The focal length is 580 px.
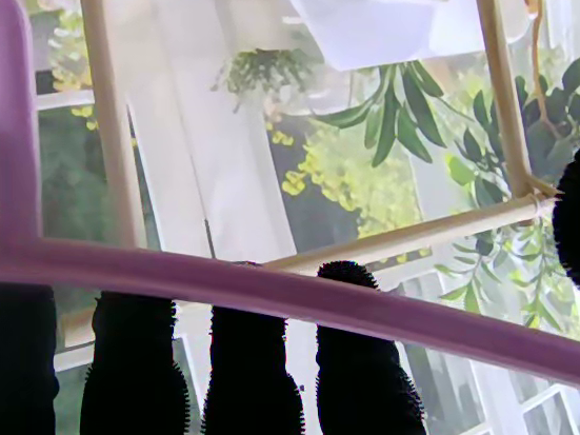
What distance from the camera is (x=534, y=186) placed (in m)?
0.413

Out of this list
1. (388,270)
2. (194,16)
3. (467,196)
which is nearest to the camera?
(194,16)

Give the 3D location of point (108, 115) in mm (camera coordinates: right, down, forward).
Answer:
(-93, -53, 293)

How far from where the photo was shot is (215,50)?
55.7 centimetres

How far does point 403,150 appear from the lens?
2.124ft

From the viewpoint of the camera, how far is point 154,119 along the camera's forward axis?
529 millimetres

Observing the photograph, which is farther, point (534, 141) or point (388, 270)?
point (534, 141)

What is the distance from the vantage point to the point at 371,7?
25.46 inches

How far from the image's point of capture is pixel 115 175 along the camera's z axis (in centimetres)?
29.2

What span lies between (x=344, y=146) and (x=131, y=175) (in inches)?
13.71

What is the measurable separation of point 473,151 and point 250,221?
30.7 centimetres

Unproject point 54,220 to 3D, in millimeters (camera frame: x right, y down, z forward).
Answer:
(-196, 2, 469)

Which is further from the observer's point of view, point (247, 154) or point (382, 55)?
point (382, 55)

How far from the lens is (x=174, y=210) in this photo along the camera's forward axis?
1.755ft

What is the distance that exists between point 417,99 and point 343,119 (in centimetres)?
10.9

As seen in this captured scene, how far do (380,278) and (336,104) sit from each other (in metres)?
0.189

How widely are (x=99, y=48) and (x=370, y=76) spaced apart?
39.3 cm

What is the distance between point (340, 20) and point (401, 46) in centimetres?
8.1

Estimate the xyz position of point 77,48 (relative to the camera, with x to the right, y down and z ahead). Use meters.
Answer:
(-0.188, -0.149, 0.500)

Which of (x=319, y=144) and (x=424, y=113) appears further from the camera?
(x=424, y=113)

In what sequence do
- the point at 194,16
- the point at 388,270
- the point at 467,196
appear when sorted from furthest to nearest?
the point at 467,196
the point at 388,270
the point at 194,16

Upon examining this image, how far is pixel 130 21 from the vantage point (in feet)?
1.720

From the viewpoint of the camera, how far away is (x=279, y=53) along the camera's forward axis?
1.921ft
